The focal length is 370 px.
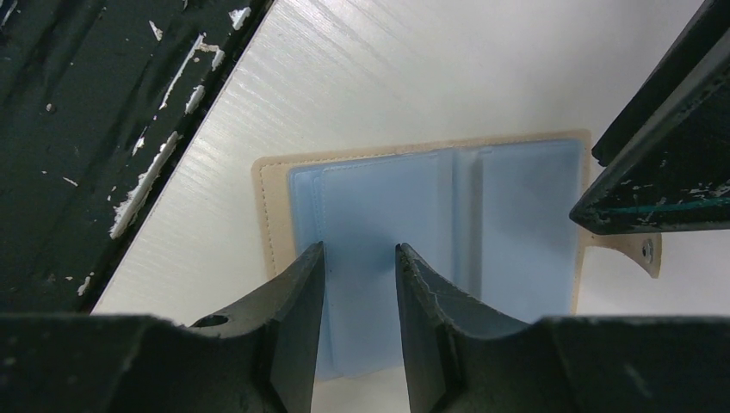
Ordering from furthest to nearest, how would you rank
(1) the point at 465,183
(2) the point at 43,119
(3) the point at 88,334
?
(1) the point at 465,183
(2) the point at 43,119
(3) the point at 88,334

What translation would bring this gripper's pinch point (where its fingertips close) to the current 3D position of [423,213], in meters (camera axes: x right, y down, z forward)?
(0.029, -0.014, 0.017)

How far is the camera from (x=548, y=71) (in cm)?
16.9

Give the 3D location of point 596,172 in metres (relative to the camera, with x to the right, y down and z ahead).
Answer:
(0.117, -0.018, 0.185)

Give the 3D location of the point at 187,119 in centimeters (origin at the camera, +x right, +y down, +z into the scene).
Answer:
(-6.6, -3.3, 13.9)

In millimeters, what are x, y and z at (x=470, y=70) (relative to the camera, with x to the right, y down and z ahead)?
(46, -59, 160)

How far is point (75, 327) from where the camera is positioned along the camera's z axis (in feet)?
0.110

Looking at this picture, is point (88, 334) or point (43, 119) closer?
point (88, 334)

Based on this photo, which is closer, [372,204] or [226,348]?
[226,348]

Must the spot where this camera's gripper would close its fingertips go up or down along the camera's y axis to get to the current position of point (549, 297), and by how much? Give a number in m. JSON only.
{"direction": "down", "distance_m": 0.030}

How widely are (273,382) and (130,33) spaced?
12.8cm

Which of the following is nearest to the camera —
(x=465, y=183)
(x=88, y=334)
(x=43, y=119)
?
(x=88, y=334)

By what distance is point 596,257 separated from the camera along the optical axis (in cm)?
20.0

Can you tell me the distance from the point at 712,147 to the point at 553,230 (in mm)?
95

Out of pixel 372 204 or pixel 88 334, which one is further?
pixel 372 204

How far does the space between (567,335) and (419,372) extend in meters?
0.058

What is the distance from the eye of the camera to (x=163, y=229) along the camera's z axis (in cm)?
14.6

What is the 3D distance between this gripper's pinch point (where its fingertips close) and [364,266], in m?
0.019

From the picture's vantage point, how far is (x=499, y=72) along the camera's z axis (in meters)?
0.163

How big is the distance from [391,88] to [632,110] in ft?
0.322

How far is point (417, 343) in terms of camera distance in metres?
0.088

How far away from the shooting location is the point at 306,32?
0.465ft

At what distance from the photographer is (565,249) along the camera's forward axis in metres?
0.190

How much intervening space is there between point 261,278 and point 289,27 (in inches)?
3.99

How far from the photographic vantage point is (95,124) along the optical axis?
5.16 inches

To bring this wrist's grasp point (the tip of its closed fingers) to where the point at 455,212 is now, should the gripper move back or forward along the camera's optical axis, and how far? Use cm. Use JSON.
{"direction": "forward", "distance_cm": 2.0}

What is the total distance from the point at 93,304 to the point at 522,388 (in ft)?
0.540
